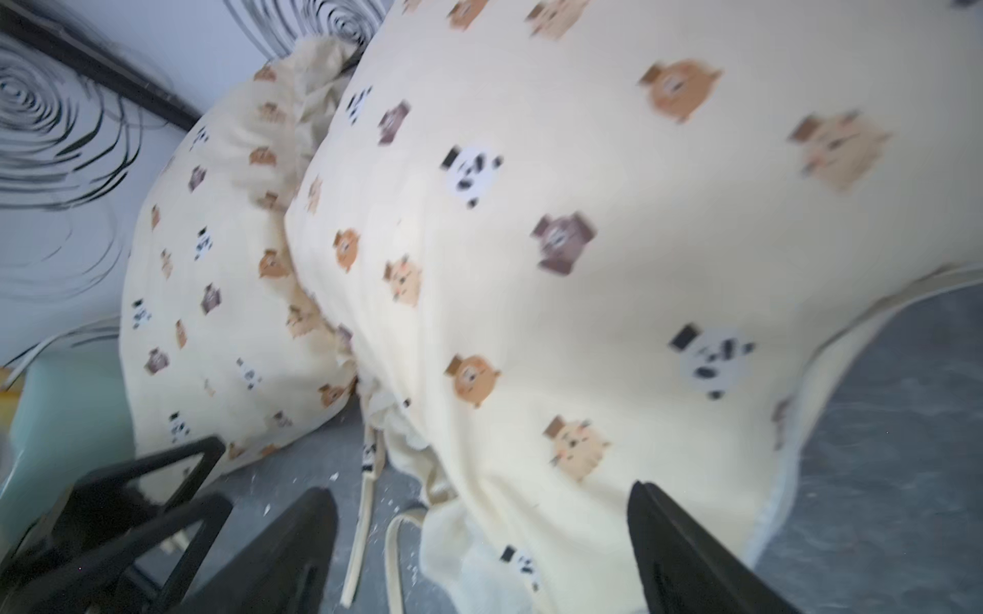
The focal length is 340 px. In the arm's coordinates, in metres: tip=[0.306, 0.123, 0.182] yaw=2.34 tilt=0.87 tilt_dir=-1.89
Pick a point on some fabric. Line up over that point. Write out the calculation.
Fabric: pixel (237, 365)
Where the gripper would land: (578, 463)
Error right in the picture ≈ -0.340 m
Error up in the picture ≈ 0.064 m
Picture right, in the arm's axes = (cos(yaw), sin(yaw)) = (cos(2.34), sin(2.34)) = (-0.696, 0.718)
Picture up, in the arm's axes = (-sin(yaw), cos(yaw)) = (-0.718, -0.696)
Move = error right · picture right + error up · picture up = -0.340 · (-0.696, 0.718) + 0.064 · (-0.718, -0.696) = (0.191, -0.289) m
Goal = tip + move = (0.306, 0.123) + (0.191, -0.289) = (0.497, -0.166) m
Length of the move = √(0.191² + (-0.289)²) = 0.346 m
Lined up to begin with (within 0.02 m)? 0.346 ≥ 0.02, so no
